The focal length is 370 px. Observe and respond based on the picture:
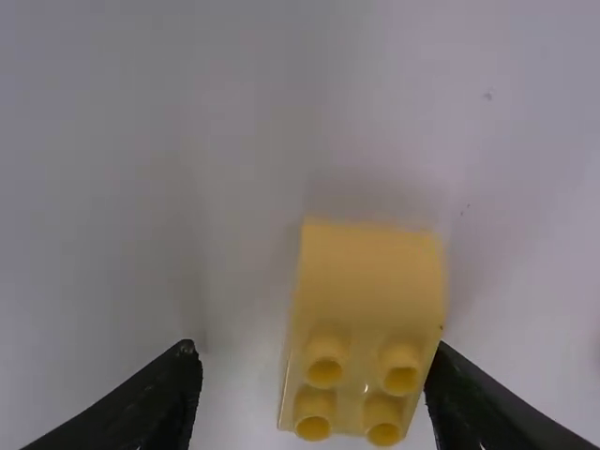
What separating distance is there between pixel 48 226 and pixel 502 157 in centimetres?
10.8

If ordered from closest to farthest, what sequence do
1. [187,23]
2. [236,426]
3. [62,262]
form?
1. [187,23]
2. [62,262]
3. [236,426]

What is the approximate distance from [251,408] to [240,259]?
5.2 centimetres

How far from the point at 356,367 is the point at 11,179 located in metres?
0.09

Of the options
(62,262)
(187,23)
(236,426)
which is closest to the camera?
(187,23)

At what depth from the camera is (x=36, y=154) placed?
0.262 feet

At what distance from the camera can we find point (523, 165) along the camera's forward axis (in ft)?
0.27

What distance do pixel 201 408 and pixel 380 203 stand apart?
0.273ft

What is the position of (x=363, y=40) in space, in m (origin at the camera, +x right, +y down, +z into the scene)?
(0.011, -0.037, 0.072)

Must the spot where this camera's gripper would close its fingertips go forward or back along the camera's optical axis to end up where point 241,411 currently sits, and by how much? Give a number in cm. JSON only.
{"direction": "forward", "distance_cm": 1.8}

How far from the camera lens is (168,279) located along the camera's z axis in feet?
0.31

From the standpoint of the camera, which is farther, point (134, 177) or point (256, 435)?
point (256, 435)

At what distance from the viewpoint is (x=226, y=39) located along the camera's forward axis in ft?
0.24

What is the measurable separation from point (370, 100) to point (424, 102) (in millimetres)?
11

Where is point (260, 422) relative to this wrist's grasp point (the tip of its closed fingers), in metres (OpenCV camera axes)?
(-0.016, 0.027, 0.020)

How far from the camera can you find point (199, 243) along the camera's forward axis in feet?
0.29

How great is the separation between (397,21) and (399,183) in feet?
0.11

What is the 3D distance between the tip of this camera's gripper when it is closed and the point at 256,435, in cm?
4.3

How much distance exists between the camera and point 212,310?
0.10 m

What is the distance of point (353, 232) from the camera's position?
0.270 ft

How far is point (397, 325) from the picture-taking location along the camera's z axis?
0.07 metres

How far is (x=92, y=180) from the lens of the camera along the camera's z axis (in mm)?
83

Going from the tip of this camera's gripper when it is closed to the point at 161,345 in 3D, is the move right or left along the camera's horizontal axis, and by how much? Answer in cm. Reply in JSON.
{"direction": "left", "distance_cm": 4.1}

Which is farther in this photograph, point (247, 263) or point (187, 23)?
point (247, 263)

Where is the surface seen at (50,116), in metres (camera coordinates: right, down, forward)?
(-0.055, -0.024, 0.077)

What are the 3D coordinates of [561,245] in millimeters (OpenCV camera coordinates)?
(64, 4, 92)
